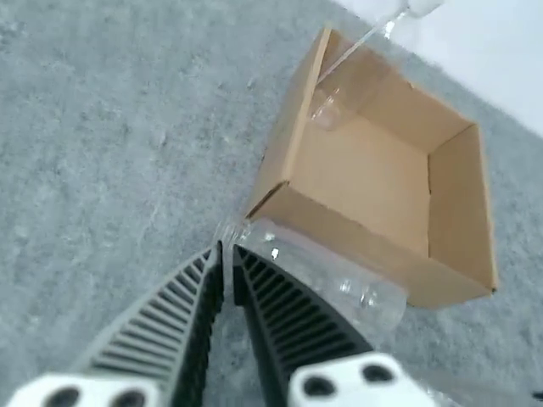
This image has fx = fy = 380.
How much is the distance from the spot at pixel (407, 342) to the uncapped bottle at (327, 275), in mm? Roughly is fine.
Answer: 86 mm
How much is the distance from the spot at pixel (242, 42) to the spot at pixel (24, 113), in mm? Roughly is fine.
Answer: 188 mm
How much is the distance from the spot at pixel (34, 158) to the spot at pixel (507, 347), in mm? Roughly is fine.
Answer: 373 mm
How much is the distance from the spot at pixel (223, 341) to the spot at pixel (376, 239), in mm? Roughly is fine.
Answer: 110 mm
